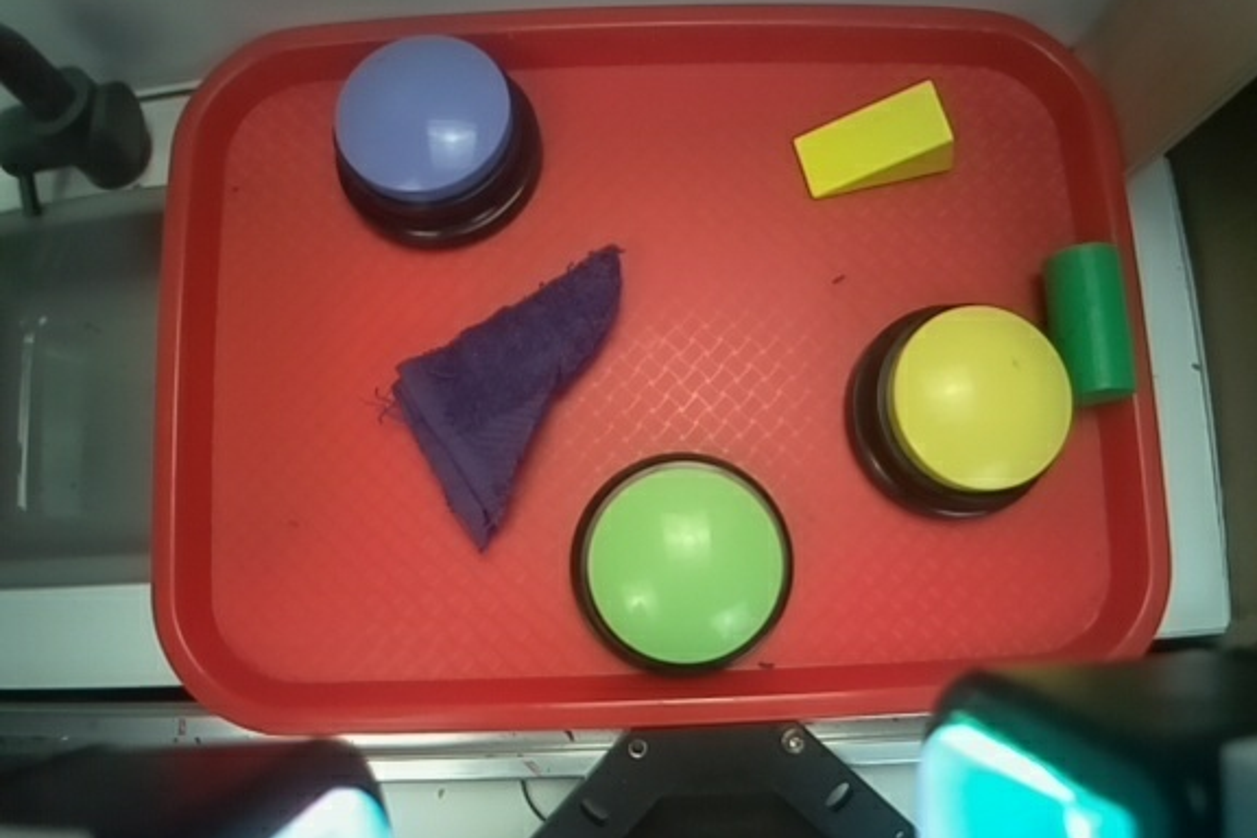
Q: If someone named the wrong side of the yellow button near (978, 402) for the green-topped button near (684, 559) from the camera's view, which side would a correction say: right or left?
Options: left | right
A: left
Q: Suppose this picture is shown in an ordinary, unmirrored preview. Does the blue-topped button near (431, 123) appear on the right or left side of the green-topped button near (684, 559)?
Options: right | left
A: left
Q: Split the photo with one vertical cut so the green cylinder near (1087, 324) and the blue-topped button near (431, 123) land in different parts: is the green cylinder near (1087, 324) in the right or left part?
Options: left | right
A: right
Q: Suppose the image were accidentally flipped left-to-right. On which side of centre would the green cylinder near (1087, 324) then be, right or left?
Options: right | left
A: left
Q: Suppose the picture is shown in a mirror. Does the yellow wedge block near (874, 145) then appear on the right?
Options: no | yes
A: no
